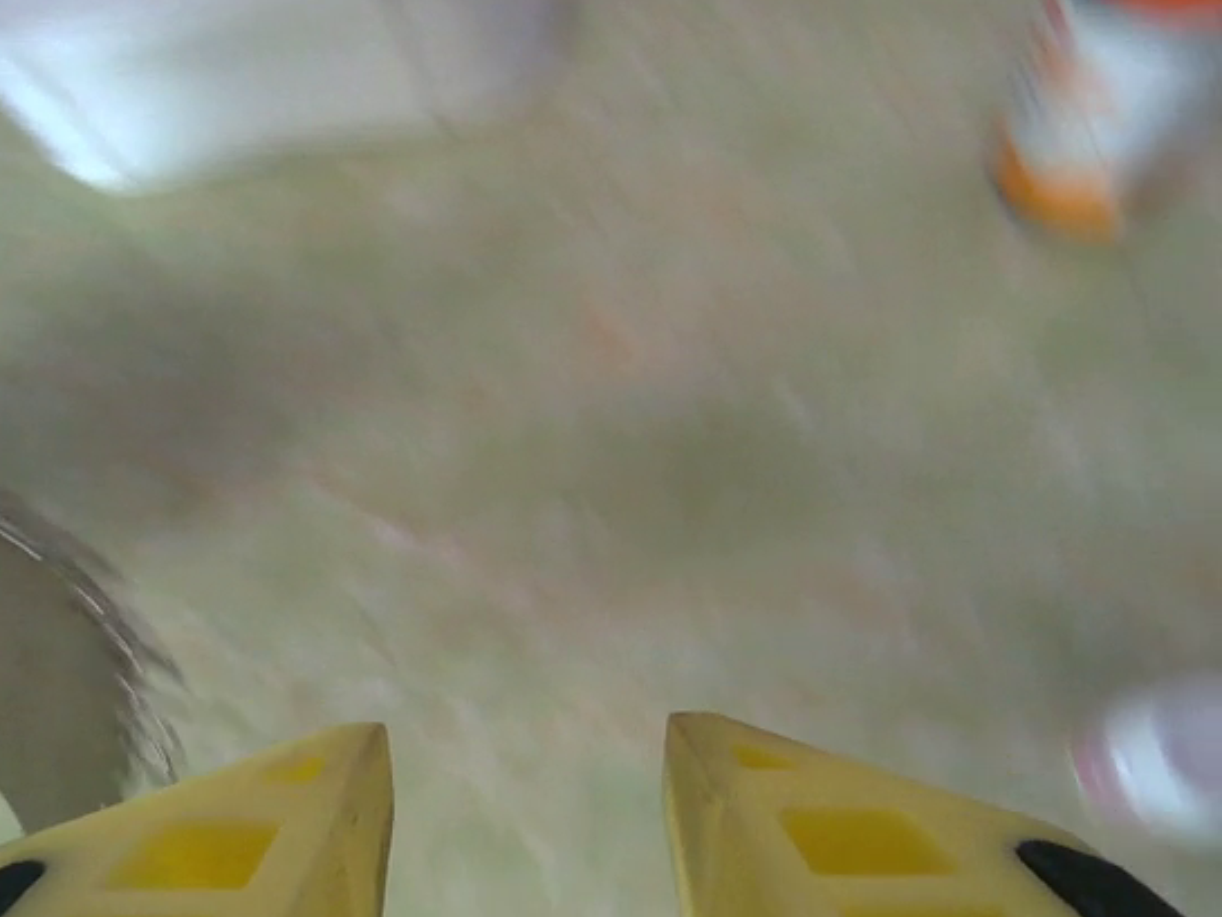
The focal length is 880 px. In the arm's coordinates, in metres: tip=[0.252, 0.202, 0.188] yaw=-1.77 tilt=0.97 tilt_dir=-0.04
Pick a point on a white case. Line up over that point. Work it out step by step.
White case: at (173, 30)
Going straight down, the gripper lands at: (675, 850)
Offset right in the image: about -0.153 m
Offset up in the image: about 0.287 m
Image right, in the arm's axes = (cos(yaw), sin(yaw)) = (cos(-1.77), sin(-1.77)) = (-0.198, -0.980)
Image up, in the arm's axes = (-sin(yaw), cos(yaw)) = (0.980, -0.198)
Move = offset right * image right + offset up * image up = -0.153 * (-0.198, -0.980) + 0.287 * (0.980, -0.198) = (0.312, 0.093) m
New position = tip + move = (0.252, 0.202) + (0.312, 0.093) = (0.564, 0.295) m
Length of the move = sqrt(0.312^2 + 0.093^2) = 0.326 m
Lined up before moving (within 0.02 m)? 0.326 >= 0.02, so no
